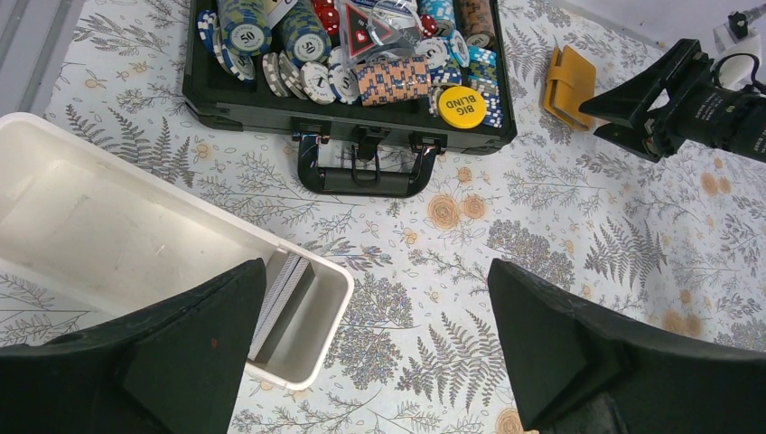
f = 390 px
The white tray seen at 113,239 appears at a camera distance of 31.2 centimeters.
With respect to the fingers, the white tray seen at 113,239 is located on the left.
